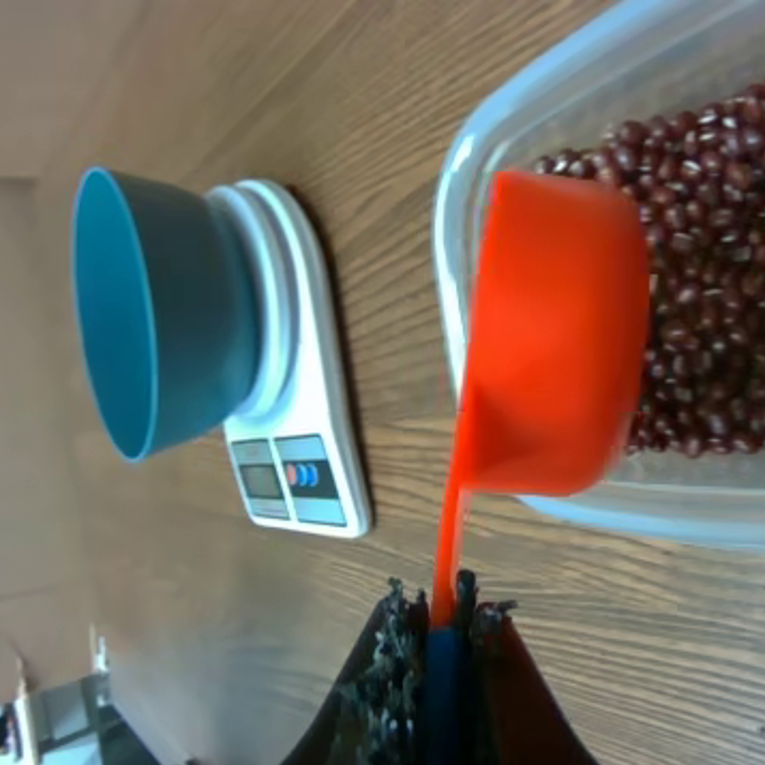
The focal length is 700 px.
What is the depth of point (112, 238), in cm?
44.4
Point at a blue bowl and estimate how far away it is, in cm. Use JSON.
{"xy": [170, 322], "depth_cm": 33.7}
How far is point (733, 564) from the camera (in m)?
0.226
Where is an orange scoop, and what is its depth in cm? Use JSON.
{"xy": [560, 301], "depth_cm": 11.6}
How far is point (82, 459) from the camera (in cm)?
102.7
